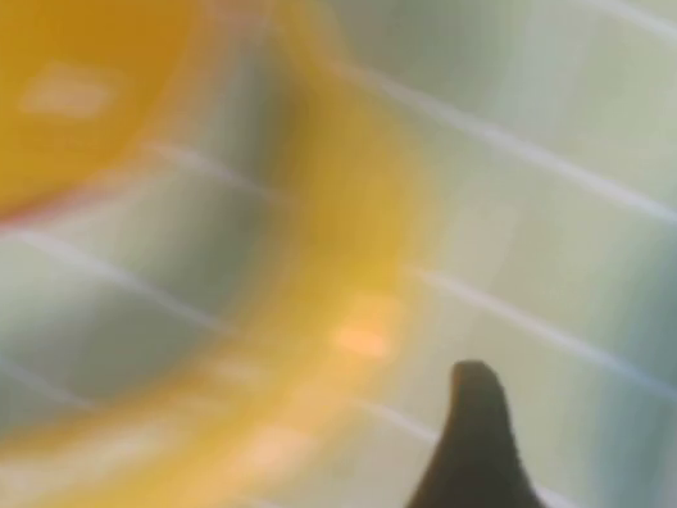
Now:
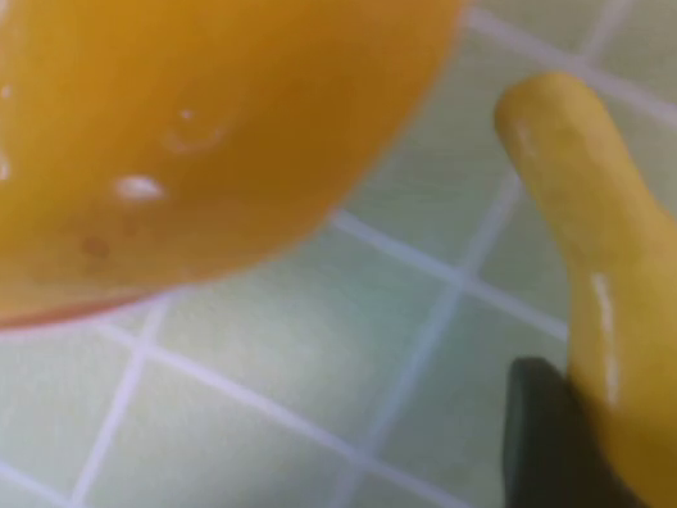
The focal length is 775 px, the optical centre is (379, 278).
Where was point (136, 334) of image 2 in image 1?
[51, 271]
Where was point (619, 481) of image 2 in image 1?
on the gripper
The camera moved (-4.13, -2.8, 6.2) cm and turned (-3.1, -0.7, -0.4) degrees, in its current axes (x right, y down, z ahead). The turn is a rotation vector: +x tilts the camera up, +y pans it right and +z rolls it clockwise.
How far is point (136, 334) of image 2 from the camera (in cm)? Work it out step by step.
In image 1: (51, 271)
Lens distortion: small
Without the rotation = (51, 271) rotated by (3.1, 0.7, 0.4) degrees = (62, 227)
Disparity in y = 227 − 334 = -107 px
Pixels from centre = 227 − 278 = -51 px
Depth = (focal length × move down − pixels from centre × move ahead) ÷ disparity = (775 × (-2.8) − (-51) × 6.2) ÷ (-107) = (-2170 − (-316.2)) ÷ (-107) = -1853.8 ÷ (-107) = 17.3 cm
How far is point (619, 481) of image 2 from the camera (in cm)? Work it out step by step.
In image 1: it moves with the camera, so can't triangulate
Estimated depth ≈ 8.2 cm
